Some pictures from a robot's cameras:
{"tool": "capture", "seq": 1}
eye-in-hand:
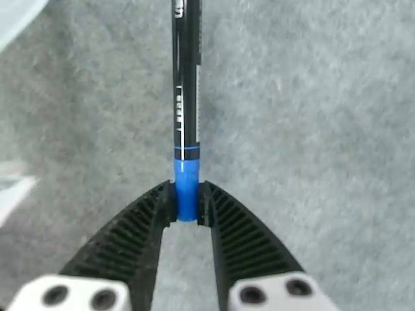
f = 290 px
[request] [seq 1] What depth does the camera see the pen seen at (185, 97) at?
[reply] 12.3 cm from the camera.
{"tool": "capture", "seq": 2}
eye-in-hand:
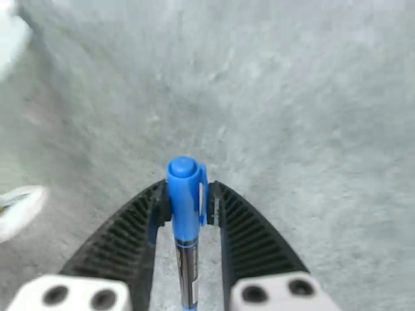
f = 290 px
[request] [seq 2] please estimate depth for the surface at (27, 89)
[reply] It's roughly 18.6 cm from the lens.
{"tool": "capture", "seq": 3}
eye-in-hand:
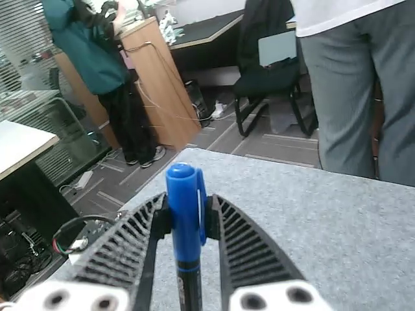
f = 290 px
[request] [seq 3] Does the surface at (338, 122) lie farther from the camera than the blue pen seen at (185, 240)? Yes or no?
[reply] Yes.
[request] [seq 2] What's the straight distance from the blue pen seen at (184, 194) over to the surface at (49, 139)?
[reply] Close to 12.3 cm.
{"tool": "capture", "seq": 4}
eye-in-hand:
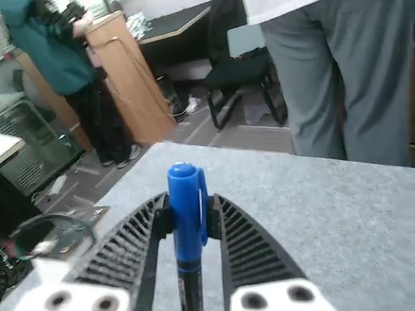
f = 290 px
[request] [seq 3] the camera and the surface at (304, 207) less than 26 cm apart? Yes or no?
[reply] No.
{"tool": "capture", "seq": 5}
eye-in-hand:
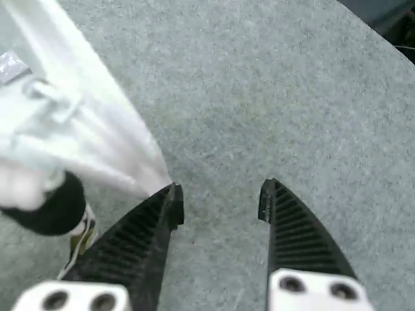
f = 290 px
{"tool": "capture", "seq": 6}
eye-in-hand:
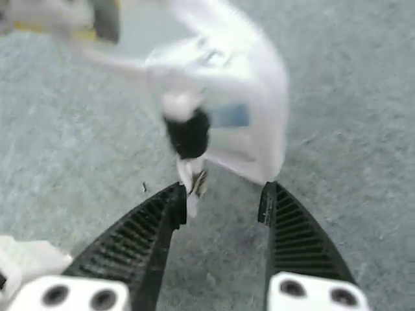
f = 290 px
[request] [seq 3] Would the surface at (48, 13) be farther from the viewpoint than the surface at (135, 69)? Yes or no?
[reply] No.
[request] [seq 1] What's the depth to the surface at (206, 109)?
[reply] Maybe 18.7 cm.
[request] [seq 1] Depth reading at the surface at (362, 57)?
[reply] I'd say 17.6 cm.
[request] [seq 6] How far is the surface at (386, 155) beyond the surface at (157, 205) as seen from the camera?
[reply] Close to 16.3 cm.
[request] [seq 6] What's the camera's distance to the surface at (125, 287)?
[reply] Around 7.8 cm.
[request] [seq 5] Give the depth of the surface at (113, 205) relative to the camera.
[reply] Roughly 25.2 cm.
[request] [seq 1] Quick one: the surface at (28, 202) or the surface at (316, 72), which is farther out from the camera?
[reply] The more distant is the surface at (28, 202).
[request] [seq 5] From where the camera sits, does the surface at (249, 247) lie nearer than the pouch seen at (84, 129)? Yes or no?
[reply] No.
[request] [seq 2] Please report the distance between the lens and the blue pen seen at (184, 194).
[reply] 12.5 cm.
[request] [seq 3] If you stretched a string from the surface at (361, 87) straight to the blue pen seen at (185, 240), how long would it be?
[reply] I get 74.1 cm.
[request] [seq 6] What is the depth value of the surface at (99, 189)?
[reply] It's roughly 30.7 cm from the lens.
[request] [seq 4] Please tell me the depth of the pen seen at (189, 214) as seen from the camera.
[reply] About 12.7 cm.
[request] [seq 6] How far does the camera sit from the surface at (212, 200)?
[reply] About 29.1 cm from the camera.
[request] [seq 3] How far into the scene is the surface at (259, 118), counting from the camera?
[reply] About 195.5 cm.
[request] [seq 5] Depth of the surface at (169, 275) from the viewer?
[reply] It's 24.8 cm away.
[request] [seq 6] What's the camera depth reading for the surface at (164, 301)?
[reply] Roughly 27.1 cm from the viewpoint.
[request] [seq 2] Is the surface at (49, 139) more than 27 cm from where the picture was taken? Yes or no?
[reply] No.
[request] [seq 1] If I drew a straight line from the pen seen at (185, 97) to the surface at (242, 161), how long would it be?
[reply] They're about 8.9 cm apart.
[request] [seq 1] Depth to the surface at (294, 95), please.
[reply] I'd say 18.4 cm.
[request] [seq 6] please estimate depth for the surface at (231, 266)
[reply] Roughly 27.2 cm from the viewpoint.
